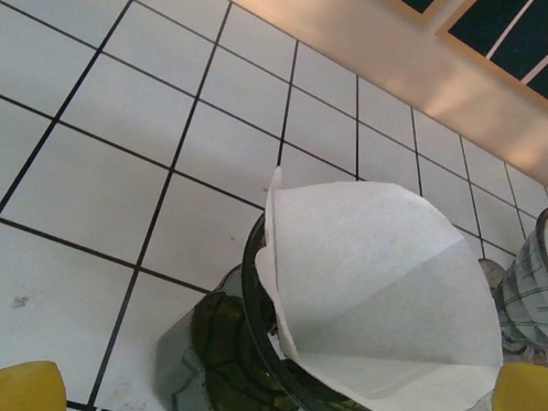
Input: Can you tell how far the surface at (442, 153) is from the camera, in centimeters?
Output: 63.4 cm from the camera.
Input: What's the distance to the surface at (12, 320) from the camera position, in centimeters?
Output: 26.2 cm.
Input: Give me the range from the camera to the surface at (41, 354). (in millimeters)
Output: Roughly 260 mm from the viewpoint.
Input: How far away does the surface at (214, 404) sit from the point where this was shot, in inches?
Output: 7.7 in or so.
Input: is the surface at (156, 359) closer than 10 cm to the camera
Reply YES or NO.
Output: NO
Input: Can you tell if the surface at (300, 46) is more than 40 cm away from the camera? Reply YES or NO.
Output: YES
